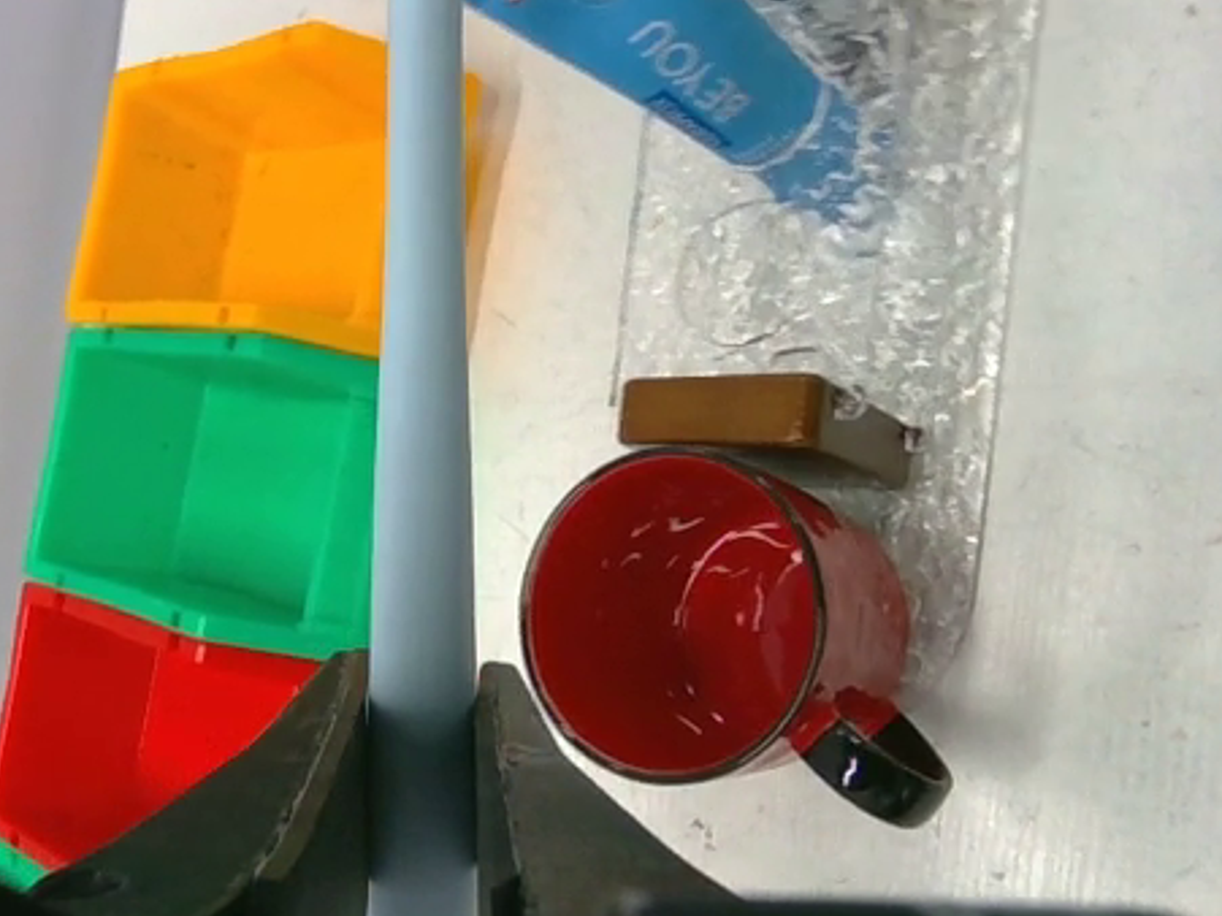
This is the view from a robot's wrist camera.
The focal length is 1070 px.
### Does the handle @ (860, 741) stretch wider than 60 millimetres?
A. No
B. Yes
A.

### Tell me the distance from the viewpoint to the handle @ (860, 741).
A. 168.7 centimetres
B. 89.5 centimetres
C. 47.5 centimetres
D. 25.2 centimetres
D.

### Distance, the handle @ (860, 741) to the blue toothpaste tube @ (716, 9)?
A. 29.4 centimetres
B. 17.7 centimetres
B.

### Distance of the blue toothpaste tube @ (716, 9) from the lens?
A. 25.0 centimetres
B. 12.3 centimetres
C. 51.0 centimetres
A.

